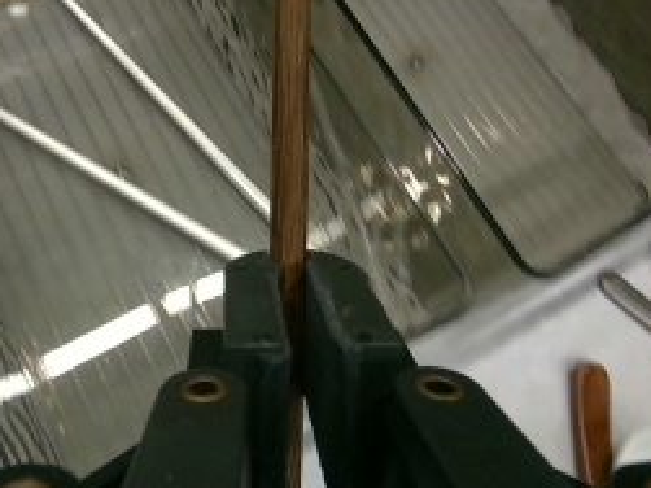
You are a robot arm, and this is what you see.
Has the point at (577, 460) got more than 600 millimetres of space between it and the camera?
no
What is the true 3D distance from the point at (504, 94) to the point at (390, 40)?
Roughly 70 millimetres.
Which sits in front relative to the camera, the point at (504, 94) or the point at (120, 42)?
The closer one is the point at (120, 42).
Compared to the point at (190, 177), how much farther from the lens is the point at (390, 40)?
The point at (390, 40) sits 61 millimetres further back.
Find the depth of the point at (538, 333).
285 millimetres, roughly.
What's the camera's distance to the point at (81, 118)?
The camera is 263 millimetres from the point at (81, 118).
